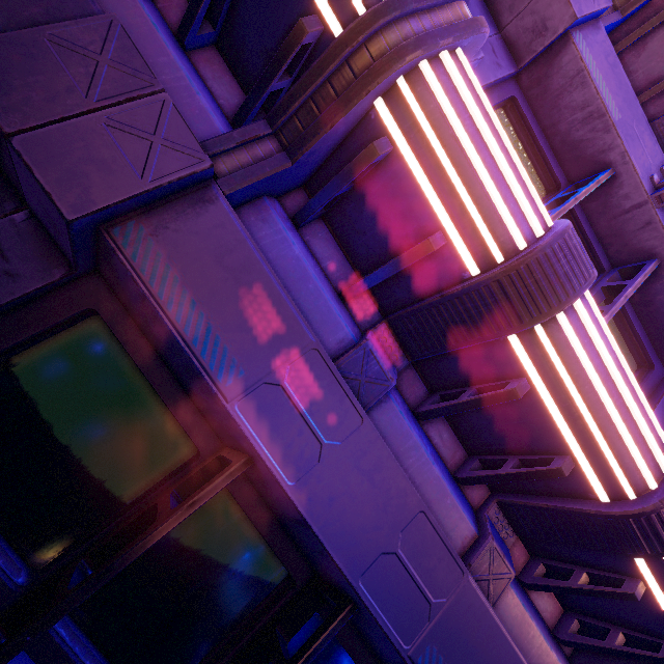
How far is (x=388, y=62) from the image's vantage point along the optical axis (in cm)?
177

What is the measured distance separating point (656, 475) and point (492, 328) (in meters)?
1.53

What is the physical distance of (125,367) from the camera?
7.42ft

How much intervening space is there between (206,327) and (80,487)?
1.39 meters

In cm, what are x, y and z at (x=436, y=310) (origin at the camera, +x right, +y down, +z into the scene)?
(73, -15, 231)

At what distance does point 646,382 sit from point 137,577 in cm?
560

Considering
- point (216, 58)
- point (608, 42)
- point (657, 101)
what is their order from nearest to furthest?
point (216, 58), point (608, 42), point (657, 101)

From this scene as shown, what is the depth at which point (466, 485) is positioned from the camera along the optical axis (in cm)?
274

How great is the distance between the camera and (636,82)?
4211mm

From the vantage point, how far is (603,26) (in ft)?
11.9

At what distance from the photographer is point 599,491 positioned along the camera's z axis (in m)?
2.30

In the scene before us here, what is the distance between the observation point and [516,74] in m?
3.76

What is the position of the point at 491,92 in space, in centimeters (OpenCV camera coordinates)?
(174, -262, 364)

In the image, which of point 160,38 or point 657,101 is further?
point 657,101

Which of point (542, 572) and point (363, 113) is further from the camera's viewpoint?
point (542, 572)

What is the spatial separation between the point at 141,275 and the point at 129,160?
0.56 meters

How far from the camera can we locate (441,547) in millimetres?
2193

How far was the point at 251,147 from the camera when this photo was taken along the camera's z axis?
206 centimetres

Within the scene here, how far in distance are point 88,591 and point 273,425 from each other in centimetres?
115

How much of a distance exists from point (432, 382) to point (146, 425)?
7.13ft

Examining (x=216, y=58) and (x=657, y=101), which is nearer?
(x=216, y=58)

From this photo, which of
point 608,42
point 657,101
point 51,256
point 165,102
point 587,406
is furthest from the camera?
point 657,101

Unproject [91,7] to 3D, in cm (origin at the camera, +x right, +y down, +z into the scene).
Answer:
(-128, -173, 177)
